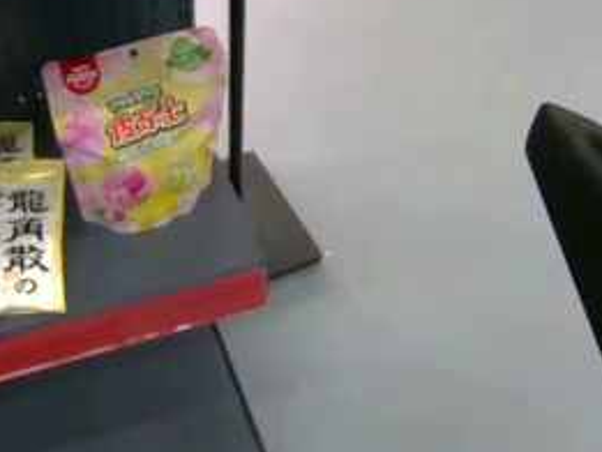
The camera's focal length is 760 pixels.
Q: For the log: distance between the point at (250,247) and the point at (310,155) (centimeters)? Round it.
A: Somewhere around 96 centimeters.
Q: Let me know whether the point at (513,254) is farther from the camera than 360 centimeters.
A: Nope
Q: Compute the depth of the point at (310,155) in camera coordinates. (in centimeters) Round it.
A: 176 centimeters or so.
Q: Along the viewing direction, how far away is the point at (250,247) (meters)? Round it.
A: About 0.82 meters from the camera.
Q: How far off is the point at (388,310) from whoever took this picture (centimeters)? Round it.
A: 151 centimeters from the camera.
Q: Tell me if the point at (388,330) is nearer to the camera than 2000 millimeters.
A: Yep
